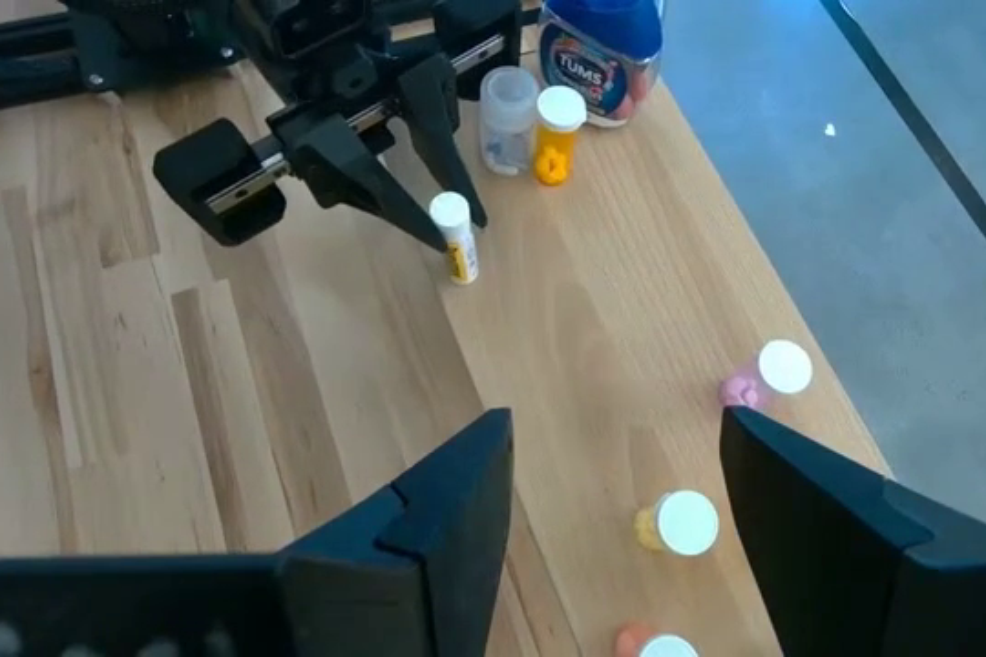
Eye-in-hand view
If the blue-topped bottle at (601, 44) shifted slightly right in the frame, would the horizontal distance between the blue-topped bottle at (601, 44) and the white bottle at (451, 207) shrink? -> No
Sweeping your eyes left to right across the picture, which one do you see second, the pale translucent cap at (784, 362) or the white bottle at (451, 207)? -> The pale translucent cap
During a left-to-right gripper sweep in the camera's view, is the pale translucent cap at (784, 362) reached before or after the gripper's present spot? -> After
